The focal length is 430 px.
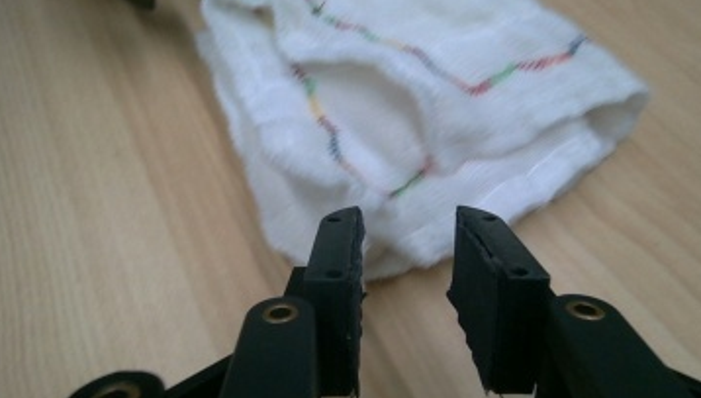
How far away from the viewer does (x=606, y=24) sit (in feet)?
0.741

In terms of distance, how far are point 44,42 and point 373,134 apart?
16.2cm

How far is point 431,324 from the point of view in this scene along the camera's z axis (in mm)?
138

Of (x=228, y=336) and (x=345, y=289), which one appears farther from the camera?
(x=228, y=336)

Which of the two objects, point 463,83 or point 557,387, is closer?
point 557,387

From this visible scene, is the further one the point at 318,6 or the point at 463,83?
the point at 318,6

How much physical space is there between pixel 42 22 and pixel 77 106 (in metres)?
0.061

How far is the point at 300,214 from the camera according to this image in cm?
13.4

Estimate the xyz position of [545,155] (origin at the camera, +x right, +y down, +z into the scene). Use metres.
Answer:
(0.076, -0.017, 0.161)

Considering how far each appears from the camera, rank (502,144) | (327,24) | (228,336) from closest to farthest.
(228,336) < (502,144) < (327,24)

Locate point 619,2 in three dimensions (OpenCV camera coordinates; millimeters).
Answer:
(154, -112, 236)

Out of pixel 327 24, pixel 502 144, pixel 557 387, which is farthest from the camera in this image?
pixel 327 24

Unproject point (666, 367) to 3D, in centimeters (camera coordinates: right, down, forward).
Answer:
(4.3, 2.3, 5.4)

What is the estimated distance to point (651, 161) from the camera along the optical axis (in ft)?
0.581

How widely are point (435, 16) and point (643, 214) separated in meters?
0.117

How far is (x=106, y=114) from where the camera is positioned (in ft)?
0.594

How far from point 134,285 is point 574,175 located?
165 millimetres

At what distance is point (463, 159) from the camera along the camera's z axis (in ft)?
0.504

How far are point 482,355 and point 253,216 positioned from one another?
102 mm

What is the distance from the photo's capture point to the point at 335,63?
0.162 metres

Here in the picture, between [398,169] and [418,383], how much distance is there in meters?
0.072

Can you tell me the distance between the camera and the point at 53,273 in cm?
14.5

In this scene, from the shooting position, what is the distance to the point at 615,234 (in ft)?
0.517
